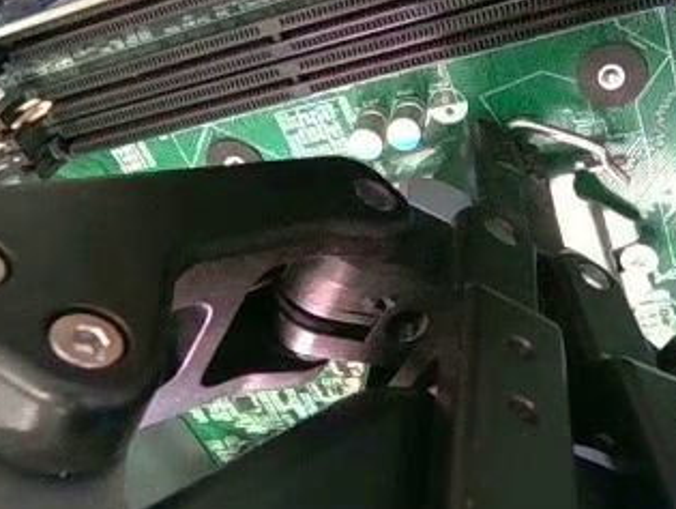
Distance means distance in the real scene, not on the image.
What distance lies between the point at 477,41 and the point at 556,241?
0.036m

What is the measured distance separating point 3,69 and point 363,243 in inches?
3.60

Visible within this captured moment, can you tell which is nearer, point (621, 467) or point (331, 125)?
point (621, 467)

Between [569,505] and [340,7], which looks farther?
[340,7]

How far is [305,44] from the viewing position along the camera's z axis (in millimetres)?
148

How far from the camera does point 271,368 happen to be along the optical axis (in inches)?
4.37

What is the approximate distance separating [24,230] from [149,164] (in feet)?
0.323

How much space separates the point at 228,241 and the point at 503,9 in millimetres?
68

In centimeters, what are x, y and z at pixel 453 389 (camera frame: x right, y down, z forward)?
(1.2, 1.3, 8.4)

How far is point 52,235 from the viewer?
0.084m

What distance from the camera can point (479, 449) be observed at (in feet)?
0.246

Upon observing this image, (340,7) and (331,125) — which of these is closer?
(340,7)

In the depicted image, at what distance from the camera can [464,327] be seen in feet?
0.300

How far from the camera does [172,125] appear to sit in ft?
0.548

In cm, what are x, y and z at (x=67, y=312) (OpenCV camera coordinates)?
(-2.3, 0.5, 7.7)

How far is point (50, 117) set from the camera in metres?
0.170

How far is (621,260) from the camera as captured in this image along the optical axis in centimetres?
16.0
